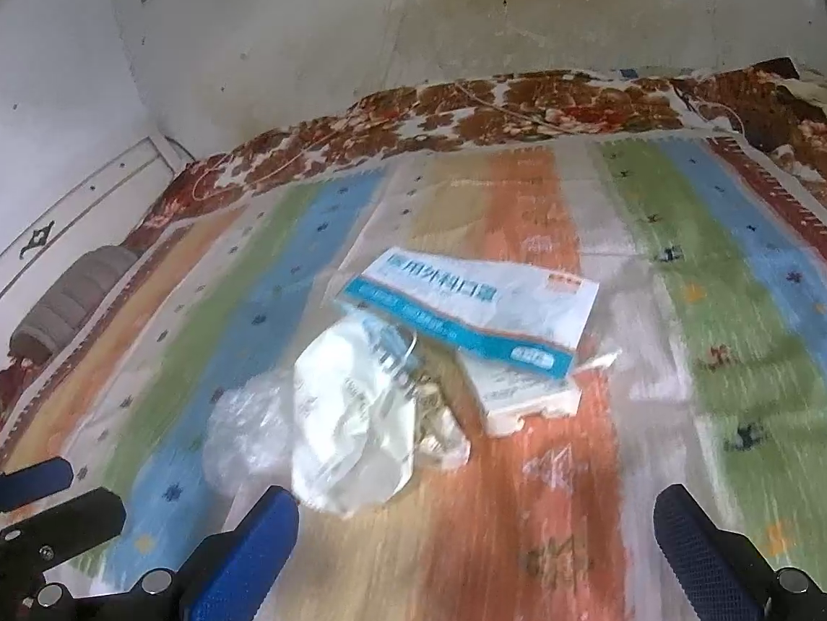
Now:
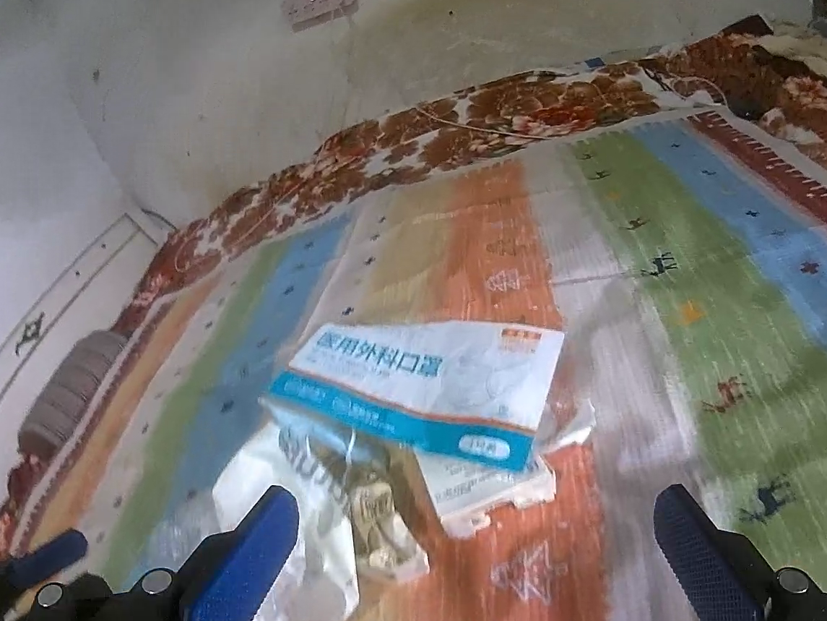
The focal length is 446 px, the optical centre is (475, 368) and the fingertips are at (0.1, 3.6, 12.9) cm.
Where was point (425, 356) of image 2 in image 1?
[482, 285]
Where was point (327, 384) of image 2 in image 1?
[398, 294]
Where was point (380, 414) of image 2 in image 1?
[443, 323]
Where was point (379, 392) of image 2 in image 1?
[442, 307]
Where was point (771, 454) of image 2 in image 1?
[750, 405]
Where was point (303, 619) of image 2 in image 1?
[346, 498]
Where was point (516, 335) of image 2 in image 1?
[561, 279]
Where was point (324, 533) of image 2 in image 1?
[386, 414]
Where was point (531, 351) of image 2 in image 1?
[573, 292]
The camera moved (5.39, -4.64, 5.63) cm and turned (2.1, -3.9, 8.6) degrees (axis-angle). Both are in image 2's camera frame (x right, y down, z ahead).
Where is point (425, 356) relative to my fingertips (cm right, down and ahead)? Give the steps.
Same point in image 1: (482, 285)
Lens distortion: small
Without the rotation = (482, 285) rotated by (-2.1, 3.9, -8.6) degrees = (501, 299)
Shift in x = 501 - 425 = 76 px
Pixels from centre = 501 - 475 = 26 px
Depth = (focal length × move right - pixels from centre × move ahead) / shift = (446 × 5.39 - 26 × 5.63) / 76 = (2403.94 - 146.38) / 76 = 2257.56 / 76 = 29.7 cm
Right of the camera = (x - centre x) × depth / focal length = (425 - 475) × 29.7 / 446 = -3.3 cm
Down from the camera = (y - centre y) × depth / focal length = (356 - 368) × 29.7 / 446 = -0.8 cm
Offset = (right, down, depth) - fingertips = (-3.3, -0.8, 29.7) - (0.1, 3.6, 12.9) = (-3.4, -4.4, 16.8) cm
Would the fingertips close on that exact spot? no
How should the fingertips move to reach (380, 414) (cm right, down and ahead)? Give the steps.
Same point in image 1: (443, 323)
Lens distortion: small
Without the rotation = (443, 323) rotated by (-2.1, 3.9, -8.6) degrees = (468, 343)
Shift in x = 468 - 380 = 88 px
Pixels from centre = 468 - 475 = -7 px
Depth = (focal length × move right - pixels from centre × move ahead) / shift = (446 × 5.39 - (-7) × 5.63) / 88 = (2403.94 - (-39.41)) / 88 = 2443.35 / 88 = 27.8 cm
Right of the camera = (x - centre x) × depth / focal length = (380 - 475) × 27.8 / 446 = -5.9 cm
Down from the camera = (y - centre y) × depth / focal length = (414 - 368) × 27.8 / 446 = 2.9 cm
Offset = (right, down, depth) - fingertips = (-5.9, 2.9, 27.8) - (0.1, 3.6, 12.9) = (-6.0, -0.7, 14.9) cm
Would the fingertips close on that exact spot? no
